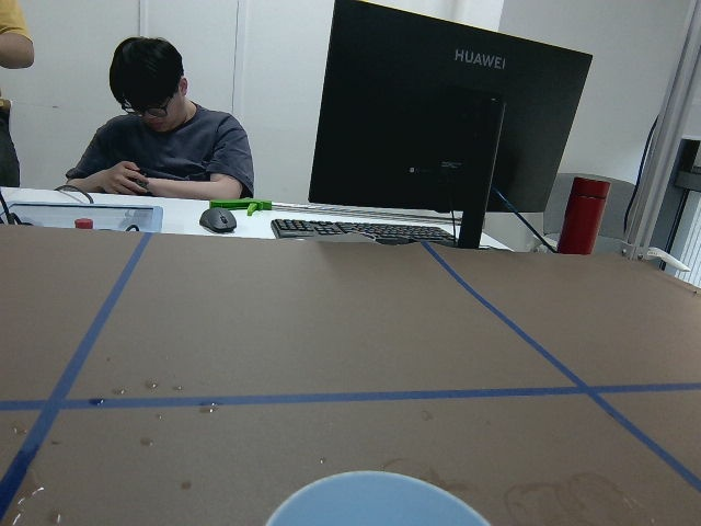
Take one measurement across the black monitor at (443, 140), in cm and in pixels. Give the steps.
Physical size ~ 31.3 cm
Edges: (432, 209), (464, 25)
Size in the image = sqrt((464 - 432)**2 + (209 - 25)**2) = 187 px
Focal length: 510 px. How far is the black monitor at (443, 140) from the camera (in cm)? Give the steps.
Depth = focal length * physical size / size in the image = 510 * 31.3 / 187 = 85.4 cm
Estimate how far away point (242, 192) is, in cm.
159.2
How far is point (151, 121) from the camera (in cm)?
151.6
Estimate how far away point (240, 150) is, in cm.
158.4
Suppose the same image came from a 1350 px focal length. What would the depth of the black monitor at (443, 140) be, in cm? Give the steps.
Depth = focal length * physical size / size in the image = 1350 * 31.3 / 187 = 226.0 cm
